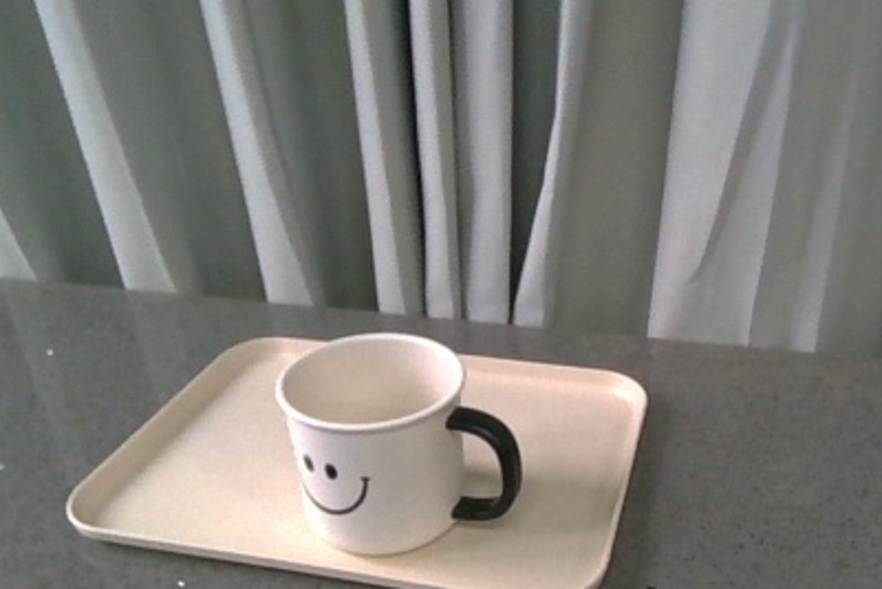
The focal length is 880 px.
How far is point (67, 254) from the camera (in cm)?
79.1
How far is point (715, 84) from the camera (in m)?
0.539
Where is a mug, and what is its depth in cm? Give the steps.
Location: (369, 402)
Edge pixels: (375, 334), (427, 542)
Size in the image = √((427 − 375)² + (542 − 334)²) = 214 px
True size ≈ 11.7 cm
Distance = focal length × true size / size in the image = 880 × 11.7 / 214 = 48.1 cm
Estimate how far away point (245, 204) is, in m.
0.718
